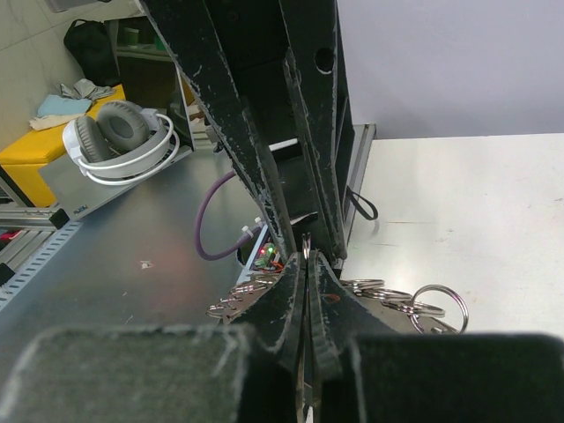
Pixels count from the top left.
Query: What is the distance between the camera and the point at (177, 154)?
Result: About 28.7 inches.
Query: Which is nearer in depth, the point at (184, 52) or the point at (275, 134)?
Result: The point at (184, 52) is in front.
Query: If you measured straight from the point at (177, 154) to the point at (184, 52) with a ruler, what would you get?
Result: approx 24.2 inches
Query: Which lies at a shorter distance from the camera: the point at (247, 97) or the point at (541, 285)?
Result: The point at (247, 97) sits closer.
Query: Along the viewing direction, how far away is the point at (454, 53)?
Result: Roughly 22.3 inches.
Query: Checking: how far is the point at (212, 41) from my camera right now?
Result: Close to 5.4 inches.
